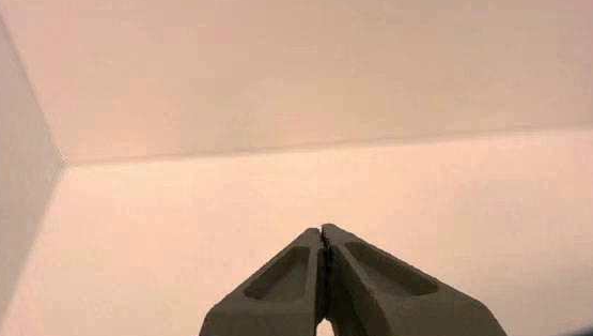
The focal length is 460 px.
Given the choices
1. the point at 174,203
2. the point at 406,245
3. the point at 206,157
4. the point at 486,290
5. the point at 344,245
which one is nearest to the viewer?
the point at 344,245

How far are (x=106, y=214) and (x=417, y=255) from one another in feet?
1.297

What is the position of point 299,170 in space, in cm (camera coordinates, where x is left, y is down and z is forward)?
(-0.4, 0.4, 65.2)

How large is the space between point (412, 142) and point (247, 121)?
0.809ft

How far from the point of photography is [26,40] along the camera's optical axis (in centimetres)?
55.2

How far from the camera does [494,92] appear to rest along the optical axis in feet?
2.167

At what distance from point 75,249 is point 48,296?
0.064 meters

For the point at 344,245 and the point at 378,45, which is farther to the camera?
the point at 378,45

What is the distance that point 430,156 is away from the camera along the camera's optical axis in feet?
2.190

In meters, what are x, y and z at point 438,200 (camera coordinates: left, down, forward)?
(-0.186, 0.043, 0.608)

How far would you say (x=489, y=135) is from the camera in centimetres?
70.0

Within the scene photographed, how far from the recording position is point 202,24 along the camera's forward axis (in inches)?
21.95

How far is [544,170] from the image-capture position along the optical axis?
2.122 ft

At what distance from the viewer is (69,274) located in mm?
534

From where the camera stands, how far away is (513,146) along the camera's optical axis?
68.3 centimetres

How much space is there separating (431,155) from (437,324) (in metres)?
0.617

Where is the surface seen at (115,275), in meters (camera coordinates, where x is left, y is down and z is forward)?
(0.209, 0.125, 0.532)

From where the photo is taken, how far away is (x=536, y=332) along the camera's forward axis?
48.0cm

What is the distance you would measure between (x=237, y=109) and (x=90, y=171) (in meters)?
0.229

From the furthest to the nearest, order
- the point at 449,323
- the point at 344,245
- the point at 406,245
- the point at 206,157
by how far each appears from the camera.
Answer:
the point at 206,157 > the point at 406,245 > the point at 344,245 > the point at 449,323

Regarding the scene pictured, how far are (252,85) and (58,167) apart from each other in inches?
12.01

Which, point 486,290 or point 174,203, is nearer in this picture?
point 486,290

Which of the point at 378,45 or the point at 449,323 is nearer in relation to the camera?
the point at 449,323
